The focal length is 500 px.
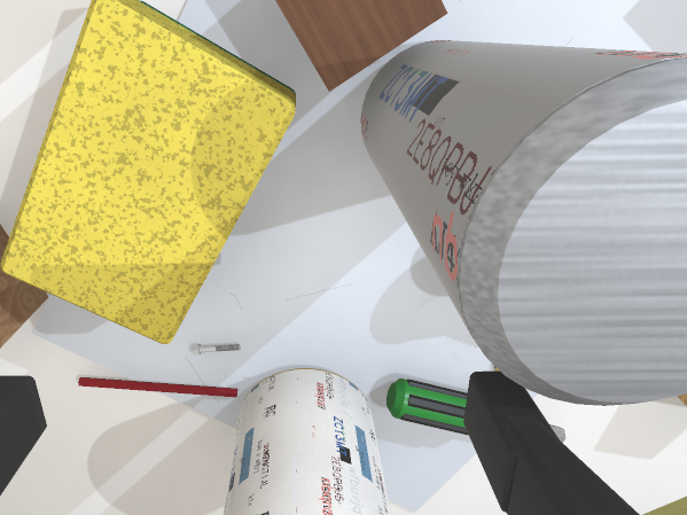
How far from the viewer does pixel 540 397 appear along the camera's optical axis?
0.257m

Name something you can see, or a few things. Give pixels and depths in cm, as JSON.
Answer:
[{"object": "block", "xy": [354, 21], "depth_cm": 14.1}, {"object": "screwdriver", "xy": [432, 406], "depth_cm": 22.9}, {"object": "can", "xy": [591, 208], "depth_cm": 6.7}, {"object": "sponge", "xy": [143, 168], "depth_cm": 15.1}, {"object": "bolt", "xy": [213, 348], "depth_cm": 22.4}]

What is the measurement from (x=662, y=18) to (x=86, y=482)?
1.096 feet

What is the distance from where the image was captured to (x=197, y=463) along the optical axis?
10.23 inches

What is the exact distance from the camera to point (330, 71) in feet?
0.480

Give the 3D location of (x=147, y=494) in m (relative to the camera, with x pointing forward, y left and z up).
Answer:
(0.267, 0.109, -0.132)

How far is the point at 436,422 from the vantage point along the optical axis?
0.760ft

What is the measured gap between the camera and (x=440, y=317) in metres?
0.231

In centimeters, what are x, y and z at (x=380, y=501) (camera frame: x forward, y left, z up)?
(18.4, -1.3, -8.9)

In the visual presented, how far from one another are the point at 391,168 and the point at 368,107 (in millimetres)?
54

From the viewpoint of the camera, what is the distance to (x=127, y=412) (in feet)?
0.795

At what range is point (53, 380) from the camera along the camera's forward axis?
231 millimetres

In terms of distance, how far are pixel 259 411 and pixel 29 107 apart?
15.4 cm

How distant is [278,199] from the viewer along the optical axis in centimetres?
20.1

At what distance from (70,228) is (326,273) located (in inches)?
4.08
